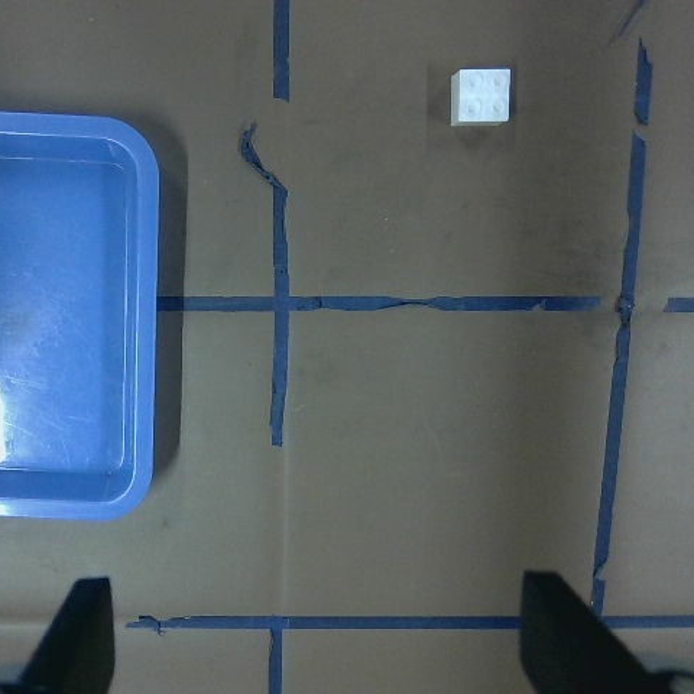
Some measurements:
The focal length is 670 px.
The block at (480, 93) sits 361 mm from the gripper's fingertips.
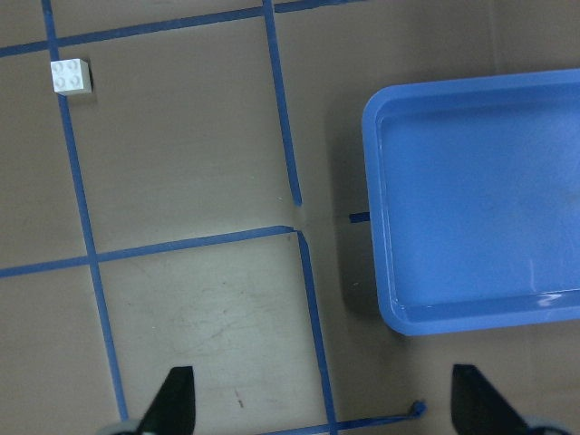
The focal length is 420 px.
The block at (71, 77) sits 431 mm from the gripper's fingertips.
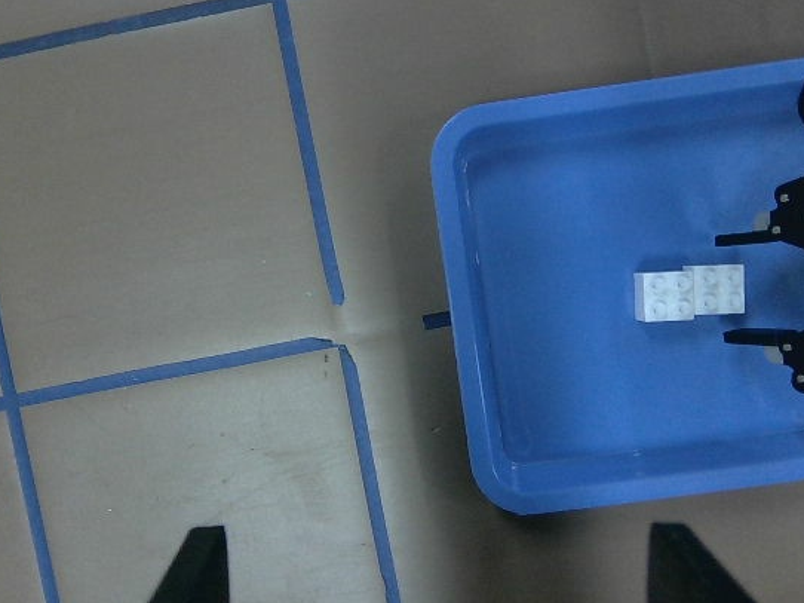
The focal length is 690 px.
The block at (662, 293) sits 337 mm from the gripper's fingertips.
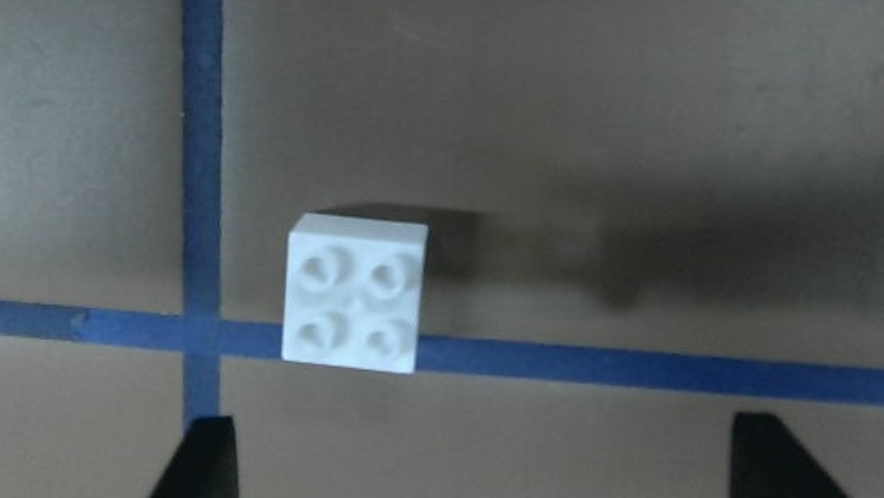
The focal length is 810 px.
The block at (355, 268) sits 48 mm from the gripper's fingertips.
